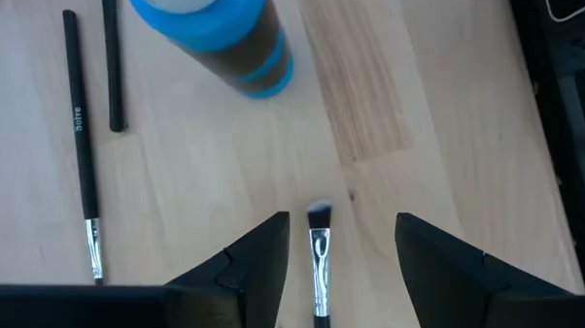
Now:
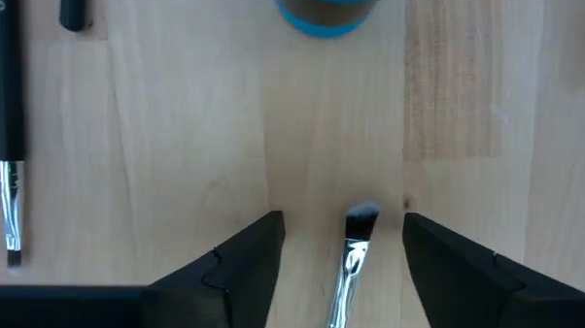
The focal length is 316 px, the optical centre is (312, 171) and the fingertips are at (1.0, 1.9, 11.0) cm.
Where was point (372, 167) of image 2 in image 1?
[320, 176]
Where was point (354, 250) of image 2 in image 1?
[320, 238]
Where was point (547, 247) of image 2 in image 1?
[476, 216]
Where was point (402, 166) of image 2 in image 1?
[341, 170]
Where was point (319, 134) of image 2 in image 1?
[278, 163]
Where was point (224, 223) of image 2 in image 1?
[229, 235]
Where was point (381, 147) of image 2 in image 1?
[323, 159]
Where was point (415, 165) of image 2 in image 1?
[350, 167]
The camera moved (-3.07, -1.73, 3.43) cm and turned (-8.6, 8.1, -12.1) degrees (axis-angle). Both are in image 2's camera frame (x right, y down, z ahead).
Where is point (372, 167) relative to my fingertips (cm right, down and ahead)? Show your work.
Same point in image 1: (320, 176)
Lens distortion: small
Without the rotation = (320, 176) rotated by (8.6, -8.1, 12.1) degrees = (279, 125)
Disparity in x = 279 - 372 = -93 px
Pixels from centre = 279 - 312 = -33 px
Depth = (focal length × move right - pixels from centre × move ahead) / disparity = (316 × (-3.07) - (-33) × 3.43) / (-93) = (-970.12 - (-113.19)) / (-93) = -856.93 / (-93) = 9.2 cm
Right of the camera = (x - centre x) × depth / focal length = (372 - 312) × 9.2 / 316 = 1.7 cm
Down from the camera = (y - centre y) × depth / focal length = (167 - 171) × 9.2 / 316 = -0.1 cm
Offset = (right, down, depth) - fingertips = (1.7, -0.1, 9.2) - (1.0, 1.9, 11.0) = (0.7, -2.0, -1.8) cm
Would the fingertips close on that exact spot? no
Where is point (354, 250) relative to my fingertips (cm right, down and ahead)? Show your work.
Same point in image 1: (320, 238)
Lens distortion: small
Without the rotation = (320, 238) rotated by (8.6, -8.1, 12.1) degrees = (267, 186)
Disparity in x = 267 - 354 = -87 px
Pixels from centre = 267 - 312 = -45 px
Depth = (focal length × move right - pixels from centre × move ahead) / disparity = (316 × (-3.07) - (-45) × 3.43) / (-87) = (-970.12 - (-154.35)) / (-87) = -815.77 / (-87) = 9.4 cm
Right of the camera = (x - centre x) × depth / focal length = (354 - 312) × 9.4 / 316 = 1.2 cm
Down from the camera = (y - centre y) × depth / focal length = (250 - 171) × 9.4 / 316 = 2.4 cm
Offset = (right, down, depth) - fingertips = (1.2, 2.4, 9.4) - (1.0, 1.9, 11.0) = (0.2, 0.5, -1.6) cm
Would the fingertips close on that exact spot? yes
